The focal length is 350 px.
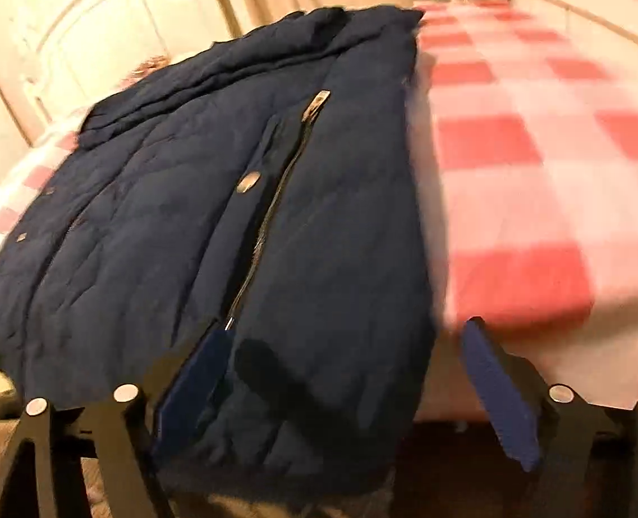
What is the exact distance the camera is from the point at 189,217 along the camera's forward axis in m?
0.187

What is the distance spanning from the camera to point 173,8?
3.554 feet

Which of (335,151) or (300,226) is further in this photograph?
(335,151)

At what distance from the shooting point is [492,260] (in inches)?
4.78

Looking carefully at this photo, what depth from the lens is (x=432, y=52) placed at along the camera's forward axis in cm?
28.4

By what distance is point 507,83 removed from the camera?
20.8 centimetres

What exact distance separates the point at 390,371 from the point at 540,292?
0.061m

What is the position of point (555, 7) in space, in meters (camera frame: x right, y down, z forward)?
(0.312, -0.332, 0.287)

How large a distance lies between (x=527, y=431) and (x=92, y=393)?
177mm

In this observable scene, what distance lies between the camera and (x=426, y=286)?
0.123 m

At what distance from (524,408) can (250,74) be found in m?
0.377

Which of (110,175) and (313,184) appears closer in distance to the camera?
(313,184)

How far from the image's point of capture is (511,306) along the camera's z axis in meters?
0.108

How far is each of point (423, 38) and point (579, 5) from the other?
0.683 ft

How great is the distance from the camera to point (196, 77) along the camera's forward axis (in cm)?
34.9

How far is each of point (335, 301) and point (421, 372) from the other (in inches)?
1.62

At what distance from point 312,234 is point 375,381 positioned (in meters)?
0.068

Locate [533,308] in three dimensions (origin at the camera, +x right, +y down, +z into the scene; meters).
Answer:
(0.075, 0.019, 0.105)

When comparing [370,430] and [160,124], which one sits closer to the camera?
[370,430]

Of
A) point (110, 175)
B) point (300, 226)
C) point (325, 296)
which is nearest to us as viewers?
point (325, 296)

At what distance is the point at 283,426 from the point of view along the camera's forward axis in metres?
0.113

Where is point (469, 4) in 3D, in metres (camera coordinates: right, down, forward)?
(0.258, -0.442, 0.440)

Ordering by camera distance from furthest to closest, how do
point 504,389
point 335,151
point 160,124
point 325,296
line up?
1. point 160,124
2. point 335,151
3. point 325,296
4. point 504,389
